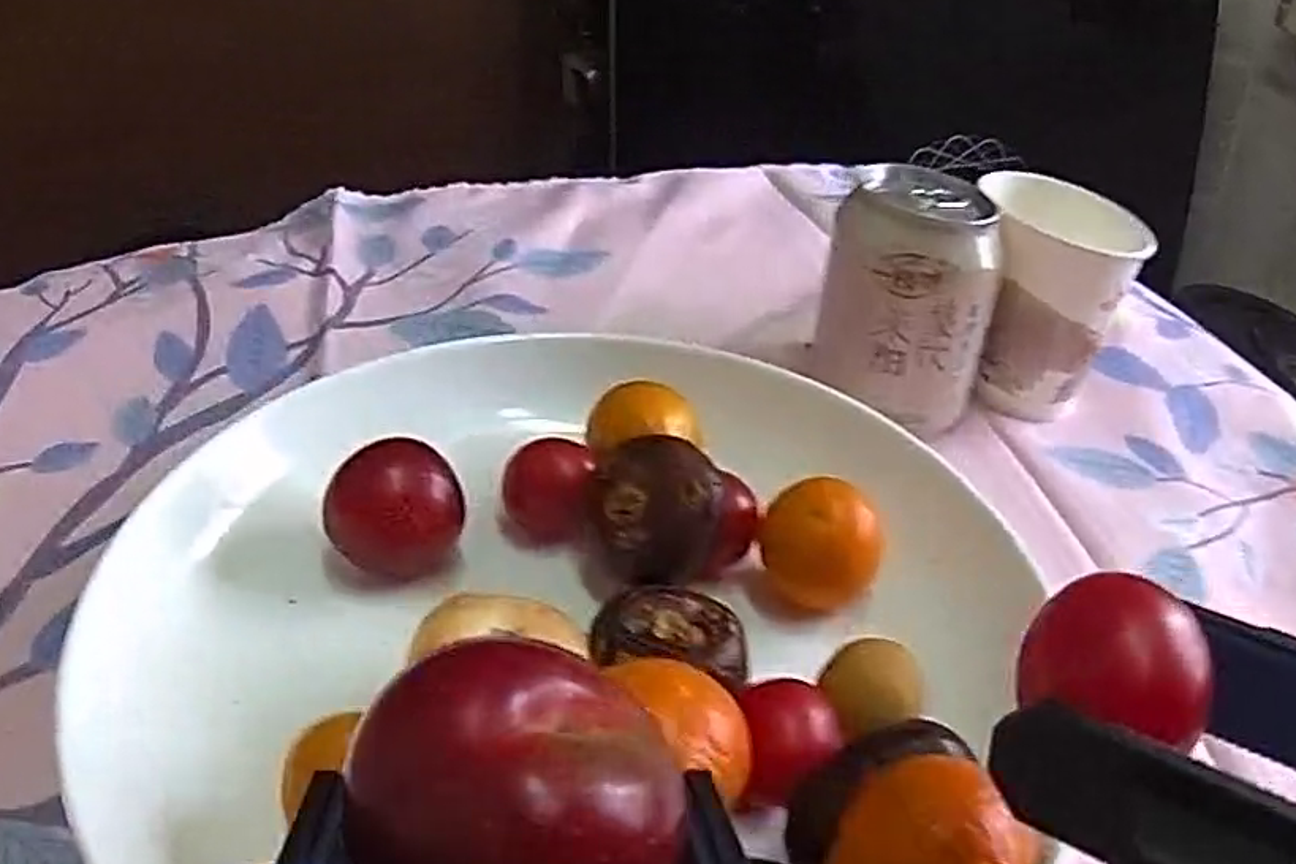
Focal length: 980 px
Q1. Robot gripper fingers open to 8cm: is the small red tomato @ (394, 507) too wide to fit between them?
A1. Nope.

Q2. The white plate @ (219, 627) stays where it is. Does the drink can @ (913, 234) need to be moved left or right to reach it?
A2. left

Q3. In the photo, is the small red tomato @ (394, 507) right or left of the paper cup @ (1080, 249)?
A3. left

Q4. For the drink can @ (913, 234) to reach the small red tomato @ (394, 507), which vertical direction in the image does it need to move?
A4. down

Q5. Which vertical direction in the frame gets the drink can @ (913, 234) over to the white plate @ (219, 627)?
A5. down

